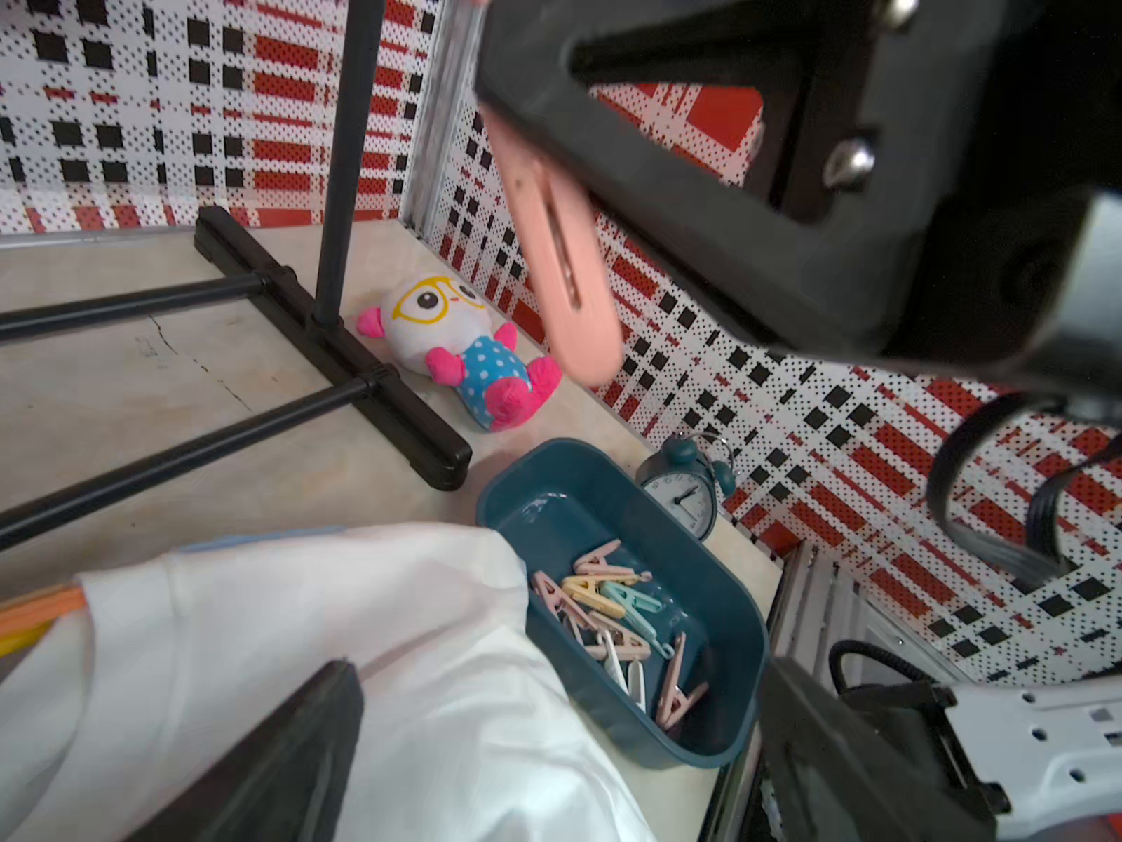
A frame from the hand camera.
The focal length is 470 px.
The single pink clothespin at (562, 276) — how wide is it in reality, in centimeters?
Around 1.4 centimeters across.
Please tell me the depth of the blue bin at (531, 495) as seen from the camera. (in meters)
I'd estimate 0.448 meters.
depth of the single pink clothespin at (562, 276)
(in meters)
Its depth is about 0.089 meters.
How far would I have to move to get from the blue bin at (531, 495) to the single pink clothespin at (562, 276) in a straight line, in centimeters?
Roughly 37.1 centimeters in a straight line.
